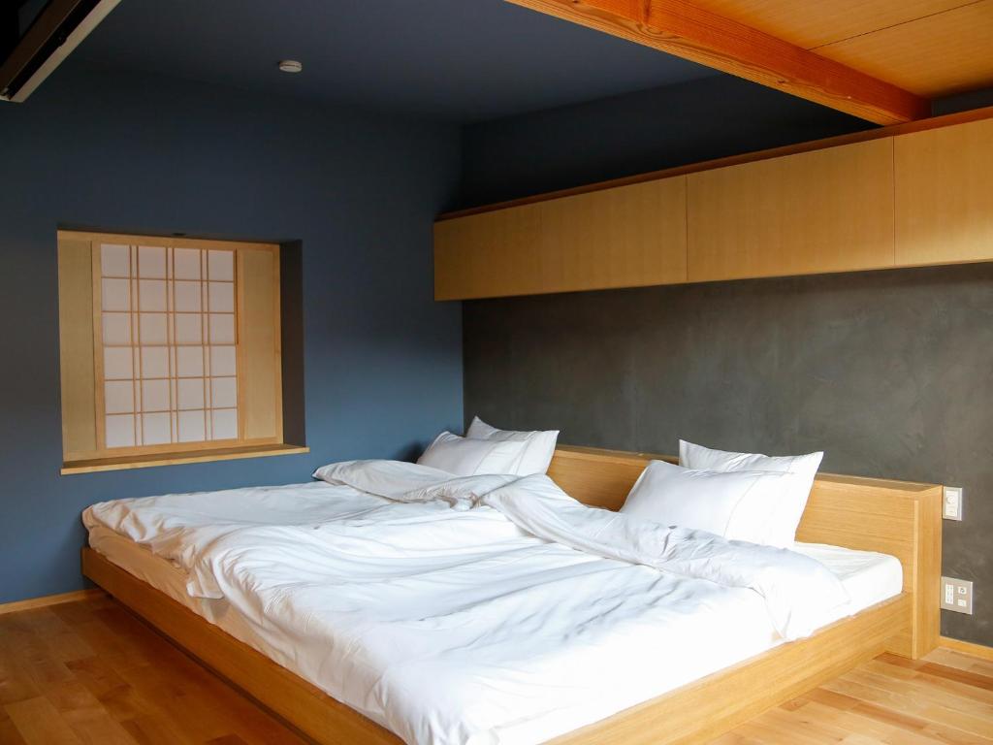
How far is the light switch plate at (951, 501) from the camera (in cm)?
343.2
